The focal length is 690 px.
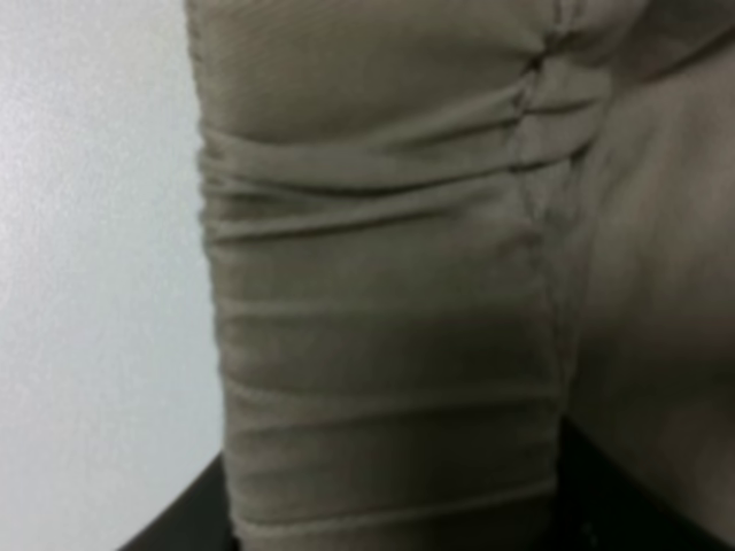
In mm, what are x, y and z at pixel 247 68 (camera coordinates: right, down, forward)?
(-15, -25, 81)

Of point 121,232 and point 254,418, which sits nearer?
point 254,418

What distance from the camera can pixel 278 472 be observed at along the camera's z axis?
8.8 centimetres

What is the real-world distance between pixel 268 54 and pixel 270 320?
3.2 centimetres

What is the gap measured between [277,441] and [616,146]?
0.234 feet

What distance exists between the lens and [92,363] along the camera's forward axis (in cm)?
11.7

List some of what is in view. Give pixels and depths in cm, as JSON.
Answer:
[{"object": "waistband", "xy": [379, 323], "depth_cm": 9.2}]

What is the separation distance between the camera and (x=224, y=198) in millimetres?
85

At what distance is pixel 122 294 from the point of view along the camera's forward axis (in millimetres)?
116

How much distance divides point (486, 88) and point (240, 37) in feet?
0.118

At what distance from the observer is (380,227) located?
93 mm

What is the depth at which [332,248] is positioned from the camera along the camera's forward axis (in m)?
0.091

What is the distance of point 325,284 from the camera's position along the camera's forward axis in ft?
0.295

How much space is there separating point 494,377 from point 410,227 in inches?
0.93

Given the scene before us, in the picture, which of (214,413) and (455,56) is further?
(214,413)

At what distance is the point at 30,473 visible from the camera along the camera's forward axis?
115 millimetres

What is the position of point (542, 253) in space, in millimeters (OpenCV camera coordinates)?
(25, -4, 105)
